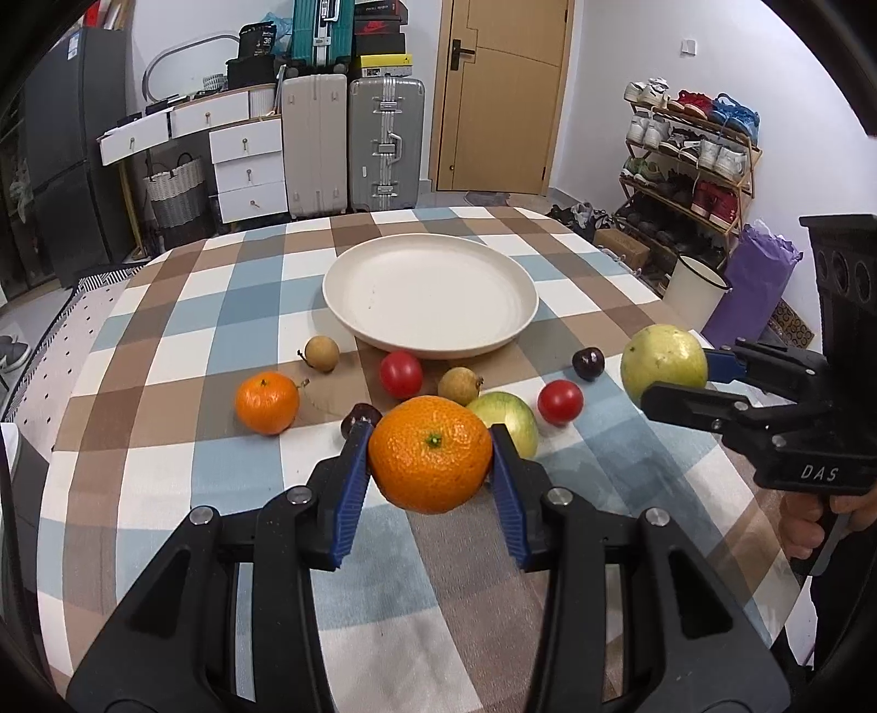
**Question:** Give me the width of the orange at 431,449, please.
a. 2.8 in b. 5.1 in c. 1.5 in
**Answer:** c.

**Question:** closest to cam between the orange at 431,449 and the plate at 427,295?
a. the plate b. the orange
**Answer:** b.

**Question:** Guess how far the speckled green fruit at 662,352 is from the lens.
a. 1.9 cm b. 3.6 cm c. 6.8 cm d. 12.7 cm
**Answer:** d.

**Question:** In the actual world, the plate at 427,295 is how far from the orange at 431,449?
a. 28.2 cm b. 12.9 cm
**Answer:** a.

